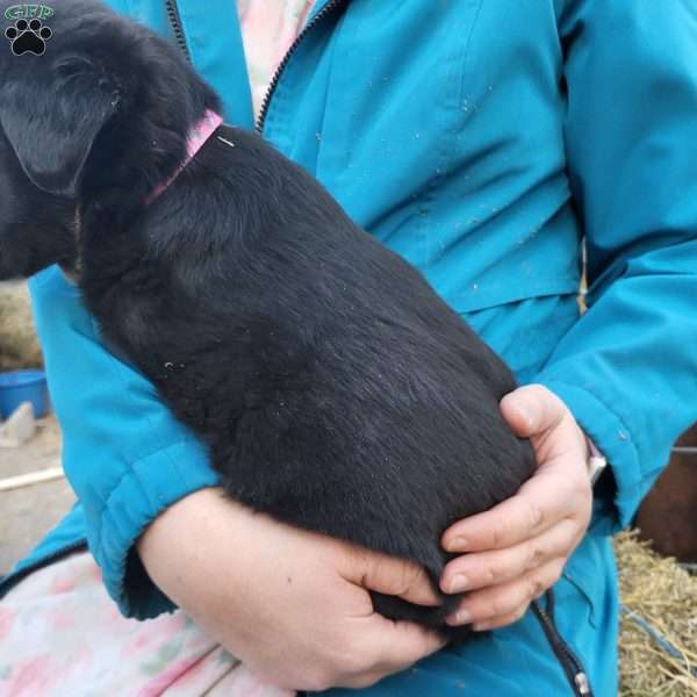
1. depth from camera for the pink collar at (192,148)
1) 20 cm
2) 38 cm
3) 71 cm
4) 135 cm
3
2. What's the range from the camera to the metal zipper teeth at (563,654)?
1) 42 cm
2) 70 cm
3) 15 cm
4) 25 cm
2
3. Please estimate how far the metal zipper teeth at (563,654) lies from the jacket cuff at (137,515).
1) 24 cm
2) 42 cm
1
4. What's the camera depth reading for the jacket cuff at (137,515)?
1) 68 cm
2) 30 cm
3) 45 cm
1
